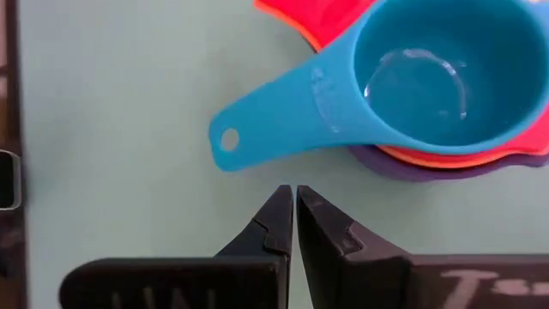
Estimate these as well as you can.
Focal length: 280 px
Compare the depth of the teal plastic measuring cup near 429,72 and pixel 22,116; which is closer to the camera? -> teal plastic measuring cup near 429,72
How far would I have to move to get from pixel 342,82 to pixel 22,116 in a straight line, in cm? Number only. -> 26
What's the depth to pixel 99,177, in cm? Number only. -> 20
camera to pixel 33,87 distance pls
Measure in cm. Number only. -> 23
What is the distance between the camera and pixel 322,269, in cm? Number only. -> 7
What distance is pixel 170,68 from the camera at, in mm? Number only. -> 208
